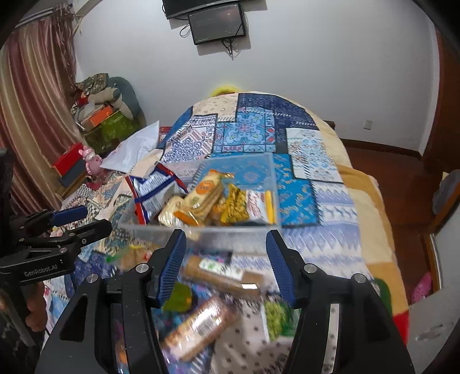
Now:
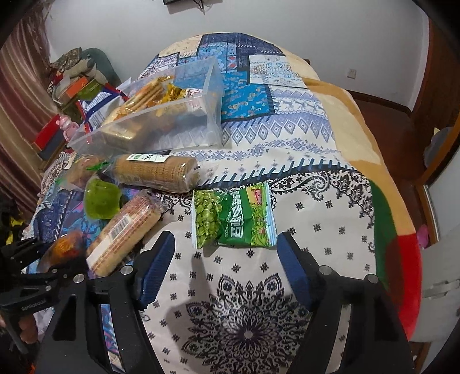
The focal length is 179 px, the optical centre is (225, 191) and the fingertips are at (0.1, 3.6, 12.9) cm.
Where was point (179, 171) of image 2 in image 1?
[254, 289]
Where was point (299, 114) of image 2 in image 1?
[338, 226]
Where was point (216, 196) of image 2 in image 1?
[281, 307]
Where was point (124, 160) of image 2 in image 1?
[198, 268]
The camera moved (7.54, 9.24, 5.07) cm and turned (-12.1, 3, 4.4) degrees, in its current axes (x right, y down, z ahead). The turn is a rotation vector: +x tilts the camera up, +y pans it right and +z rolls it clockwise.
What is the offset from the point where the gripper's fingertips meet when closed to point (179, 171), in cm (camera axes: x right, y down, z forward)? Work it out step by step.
In image 1: (254, 289)
Lens distortion: too large to triangulate
Estimated depth ≈ 16.3 cm
Right of the camera = (x − centre x) × depth ÷ focal length = (179 − 225) × 16.3 ÷ 179 = -4.2 cm
Down from the camera = (y − centre y) × depth ÷ focal length = (171 − 191) × 16.3 ÷ 179 = -1.8 cm
Offset = (right, down, depth) − fingertips = (-4.2, -1.8, 16.3) − (0.1, 3.6, 12.9) = (-4.3, -5.4, 3.4) cm
Between the fingers? no
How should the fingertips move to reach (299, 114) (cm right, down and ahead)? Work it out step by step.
In image 1: (338, 226)
Lens distortion: too large to triangulate
Estimated depth ≈ 20.7 cm
Right of the camera ≈ 9.9 cm
Down from the camera ≈ -10.2 cm
Offset = (right, down, depth) − fingertips = (9.9, -10.2, 20.7) − (0.1, 3.6, 12.9) = (9.8, -13.8, 7.8) cm
Between the fingers? no
